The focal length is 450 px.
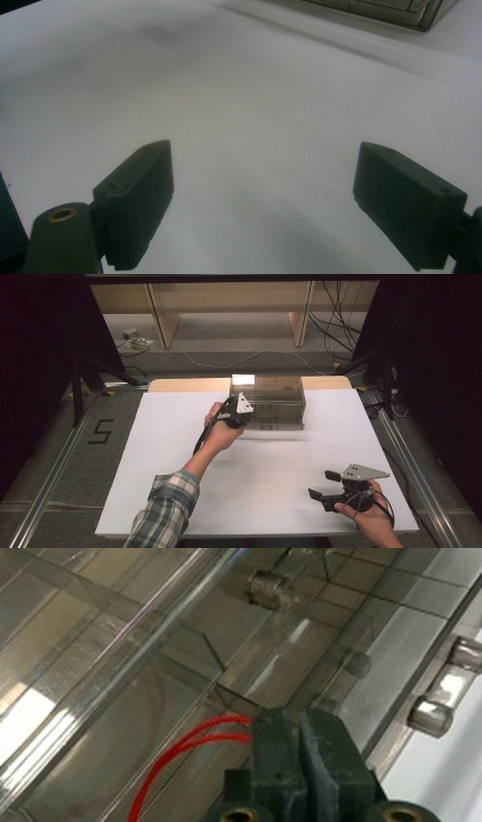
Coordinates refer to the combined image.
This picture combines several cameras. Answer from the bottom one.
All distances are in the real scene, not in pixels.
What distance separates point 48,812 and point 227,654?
67mm

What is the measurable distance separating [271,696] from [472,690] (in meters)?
0.090

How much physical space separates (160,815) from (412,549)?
0.158 meters

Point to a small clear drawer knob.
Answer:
[447,683]

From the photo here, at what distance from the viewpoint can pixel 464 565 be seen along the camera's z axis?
23.0 centimetres

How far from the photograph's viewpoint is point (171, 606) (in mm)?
118

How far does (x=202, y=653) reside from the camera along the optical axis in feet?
0.433

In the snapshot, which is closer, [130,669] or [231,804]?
[231,804]

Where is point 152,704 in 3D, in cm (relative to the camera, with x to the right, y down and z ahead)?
(-2.4, 0.6, 12.4)

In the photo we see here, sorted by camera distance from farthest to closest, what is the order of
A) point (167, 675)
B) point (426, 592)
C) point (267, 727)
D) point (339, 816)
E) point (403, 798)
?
1. point (426, 592)
2. point (403, 798)
3. point (167, 675)
4. point (267, 727)
5. point (339, 816)

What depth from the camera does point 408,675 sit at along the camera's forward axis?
0.671 ft

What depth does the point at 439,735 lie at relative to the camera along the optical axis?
129 millimetres

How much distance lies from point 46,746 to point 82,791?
0.064ft

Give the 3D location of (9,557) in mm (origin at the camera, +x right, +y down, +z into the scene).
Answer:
(-97, -53, 195)

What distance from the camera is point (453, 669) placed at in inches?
5.43

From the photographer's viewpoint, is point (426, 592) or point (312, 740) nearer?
point (312, 740)

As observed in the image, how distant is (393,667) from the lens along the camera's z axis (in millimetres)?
209

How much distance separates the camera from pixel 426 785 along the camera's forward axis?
0.572 ft
